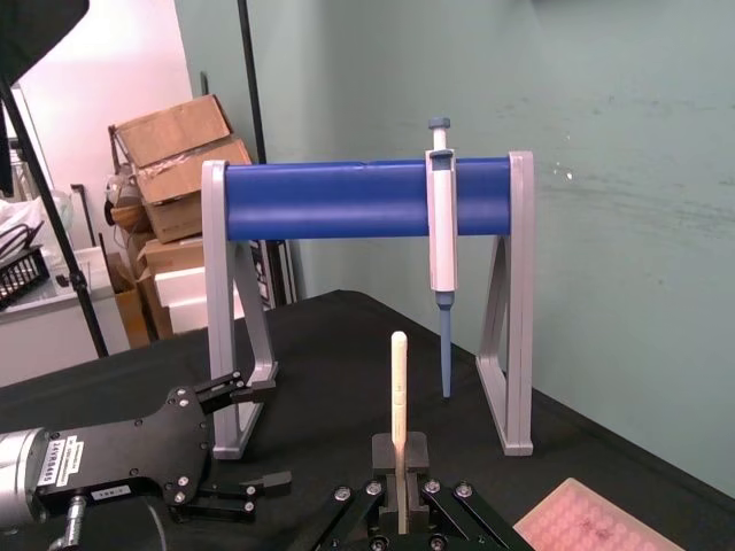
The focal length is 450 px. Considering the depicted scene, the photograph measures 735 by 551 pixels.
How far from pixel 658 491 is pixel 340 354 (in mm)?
384

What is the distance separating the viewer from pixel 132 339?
1.996 meters

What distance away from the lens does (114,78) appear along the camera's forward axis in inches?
82.92

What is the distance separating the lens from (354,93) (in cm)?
115.2

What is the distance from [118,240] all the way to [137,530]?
2.256m

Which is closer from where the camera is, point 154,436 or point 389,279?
point 154,436

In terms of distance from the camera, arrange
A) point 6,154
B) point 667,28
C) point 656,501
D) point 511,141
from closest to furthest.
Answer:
point 656,501 → point 667,28 → point 511,141 → point 6,154

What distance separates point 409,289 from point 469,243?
0.273 metres

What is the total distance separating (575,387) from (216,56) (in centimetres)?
188.6

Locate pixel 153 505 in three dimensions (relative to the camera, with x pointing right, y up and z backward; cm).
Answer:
(-19.3, -19.7, -39.5)

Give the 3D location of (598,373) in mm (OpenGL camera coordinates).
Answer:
(389, -156, -770)

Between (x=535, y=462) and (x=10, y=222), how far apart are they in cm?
124.6

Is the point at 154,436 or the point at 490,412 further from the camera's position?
the point at 490,412

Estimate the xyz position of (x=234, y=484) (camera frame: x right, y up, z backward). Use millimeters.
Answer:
(-88, -130, -288)

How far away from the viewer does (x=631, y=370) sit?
71.9 cm

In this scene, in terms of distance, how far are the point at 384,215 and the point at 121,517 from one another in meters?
0.350

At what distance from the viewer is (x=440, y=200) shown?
37.9cm

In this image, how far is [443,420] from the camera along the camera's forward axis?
0.487 m

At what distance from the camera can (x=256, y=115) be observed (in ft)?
3.325

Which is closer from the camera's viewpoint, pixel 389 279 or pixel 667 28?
pixel 667 28

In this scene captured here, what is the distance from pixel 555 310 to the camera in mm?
811

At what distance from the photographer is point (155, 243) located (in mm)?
1695

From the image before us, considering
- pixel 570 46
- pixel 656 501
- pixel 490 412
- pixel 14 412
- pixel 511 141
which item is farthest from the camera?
pixel 511 141
